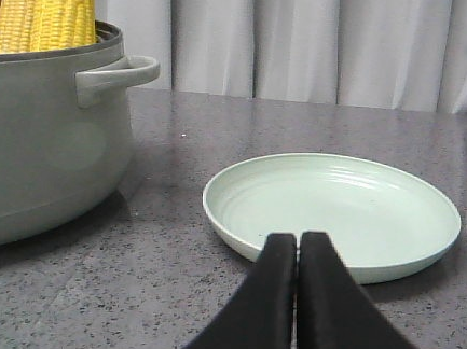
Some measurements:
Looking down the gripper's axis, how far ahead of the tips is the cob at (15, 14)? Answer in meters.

0.357 m.

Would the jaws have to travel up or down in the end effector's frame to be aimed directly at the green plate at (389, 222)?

Down.

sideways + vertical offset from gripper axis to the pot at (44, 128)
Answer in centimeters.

Left by 16.0 cm and down by 4.6 cm.

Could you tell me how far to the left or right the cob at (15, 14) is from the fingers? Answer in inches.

Left by 9.1 in.

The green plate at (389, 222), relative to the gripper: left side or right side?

Right.

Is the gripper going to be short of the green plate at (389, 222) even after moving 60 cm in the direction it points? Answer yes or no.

No.

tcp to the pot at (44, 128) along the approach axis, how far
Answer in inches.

8.8 in.

